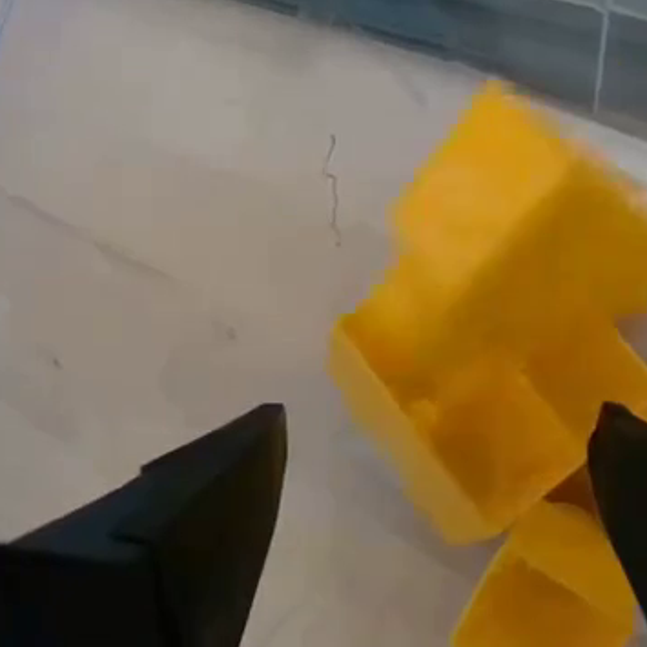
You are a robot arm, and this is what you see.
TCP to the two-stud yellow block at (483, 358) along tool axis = 3.6 cm
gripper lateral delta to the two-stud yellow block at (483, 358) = 1.2 cm to the right
